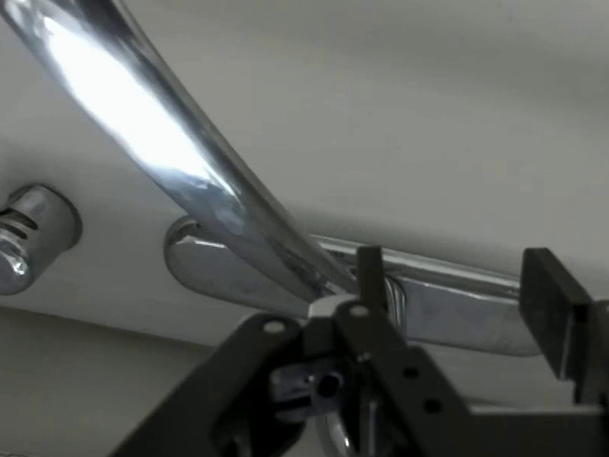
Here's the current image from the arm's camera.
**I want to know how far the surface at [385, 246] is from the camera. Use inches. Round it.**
14 in

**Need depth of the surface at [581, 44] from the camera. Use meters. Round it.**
0.44 m

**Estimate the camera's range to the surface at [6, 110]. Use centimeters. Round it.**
35 cm

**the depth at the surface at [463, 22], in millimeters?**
446 mm

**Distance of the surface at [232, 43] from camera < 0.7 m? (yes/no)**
yes

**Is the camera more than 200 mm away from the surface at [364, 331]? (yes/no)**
no

